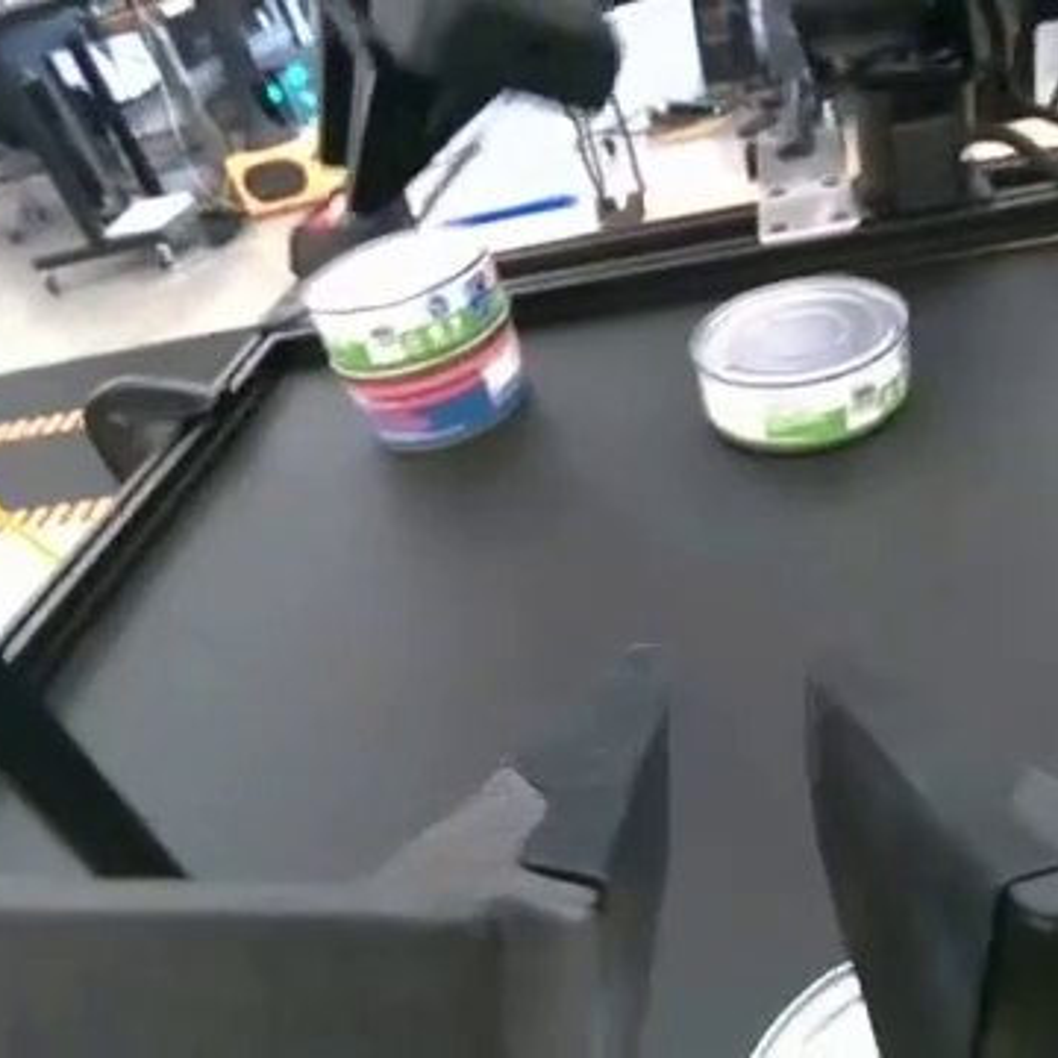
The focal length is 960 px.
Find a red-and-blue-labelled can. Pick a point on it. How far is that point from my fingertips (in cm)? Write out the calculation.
Where the fingertips would meet: pixel (734, 704), depth ≈ 11.0 cm
Red-and-blue-labelled can: pixel (433, 409), depth ≈ 42.4 cm
Ahead = object depth − fingertip depth = 42.4 − 11.0 = 31.4 cm
Right of the fingertips ≈ -10.5 cm
Down from the fingertips ≈ -7.6 cm
Distance = √(ahead² + right² + down²) = √(31.4² + (-10.5)² + (-7.6)²) = 34.0 cm
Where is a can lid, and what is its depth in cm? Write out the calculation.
Position in the image: (803, 327)
Edges: (691, 345), (906, 318)
Apparent size = √((906 − 691)² + (345 − 318)²) = 217 px
Actual size ≈ 8.5 cm
Depth = focal length × actual size / apparent size = 960 × 8.5 / 217 = 37.6 cm
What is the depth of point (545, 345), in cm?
49.5
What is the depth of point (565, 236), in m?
0.606
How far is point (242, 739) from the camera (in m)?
0.313
